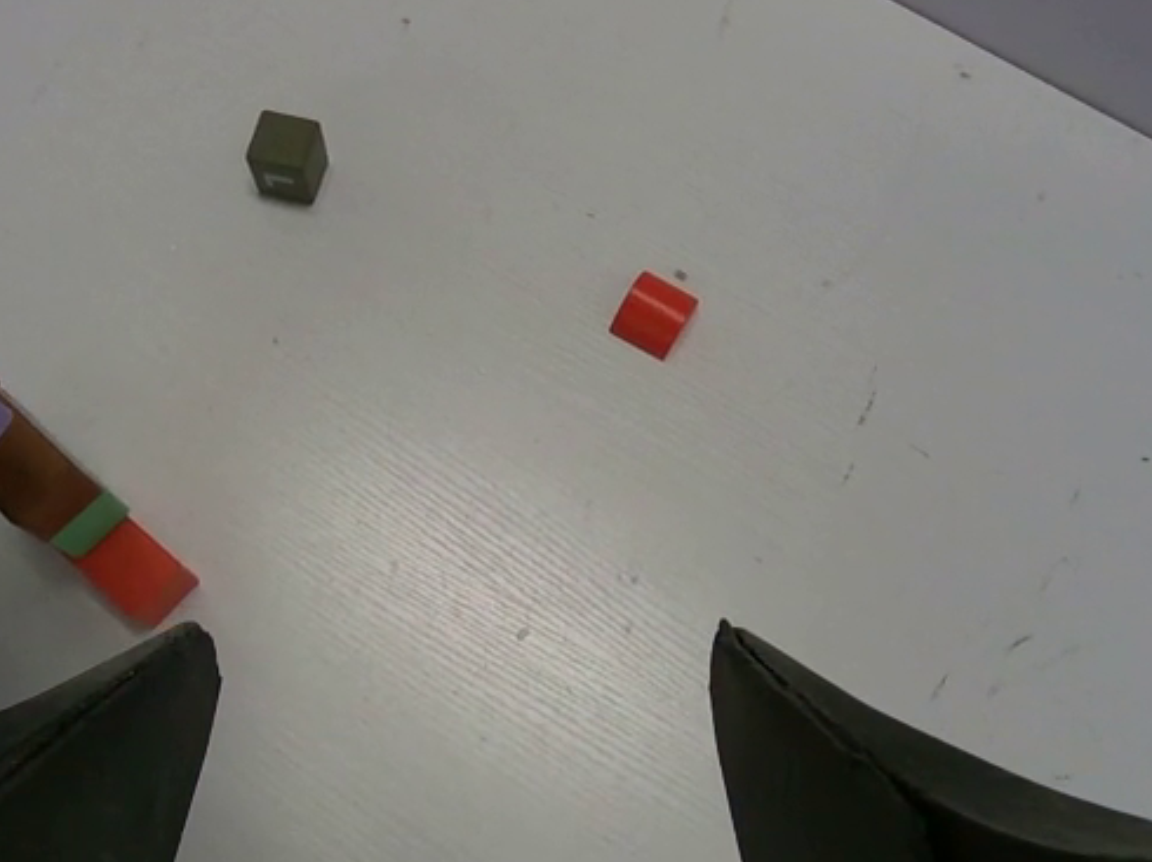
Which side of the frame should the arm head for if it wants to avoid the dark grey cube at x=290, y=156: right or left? Right.
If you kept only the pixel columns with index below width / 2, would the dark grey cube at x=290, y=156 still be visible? Yes.
